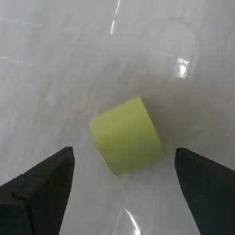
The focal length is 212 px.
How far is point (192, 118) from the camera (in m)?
0.124
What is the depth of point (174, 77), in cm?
12.3
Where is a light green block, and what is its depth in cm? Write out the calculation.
Position in the image: (128, 135)
Edge pixels: (112, 108), (140, 167)
Size in pixels = √((140 - 112)² + (167 - 108)²) = 65 px
True size ≈ 3.7 cm
Distance from the camera = focal length × true size / size in pixels = 212 × 3.7 / 65 = 12.1 cm
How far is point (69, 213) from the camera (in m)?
0.138
